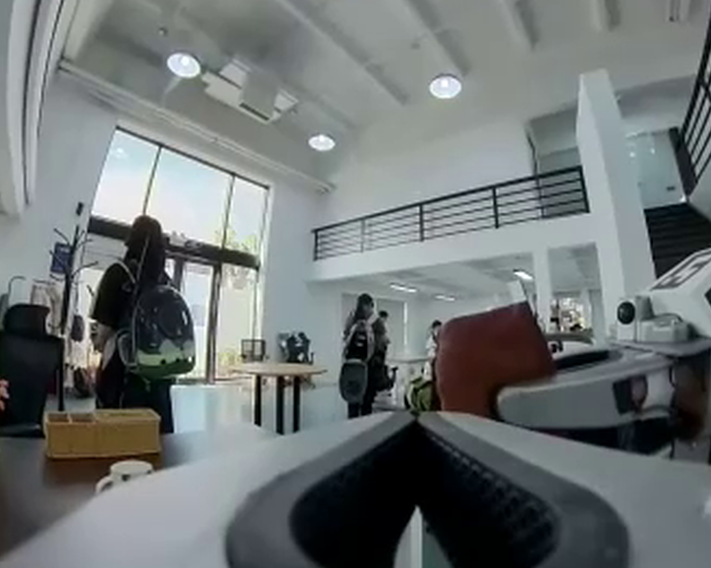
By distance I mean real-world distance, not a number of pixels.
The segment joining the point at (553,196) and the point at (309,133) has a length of 16.9 feet.
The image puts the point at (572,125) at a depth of 14.0 feet.
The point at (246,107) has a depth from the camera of 16.0 feet.
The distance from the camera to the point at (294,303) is 23.1 feet.
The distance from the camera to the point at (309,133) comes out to 22.3 feet.
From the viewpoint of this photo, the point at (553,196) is 14.2 feet away.
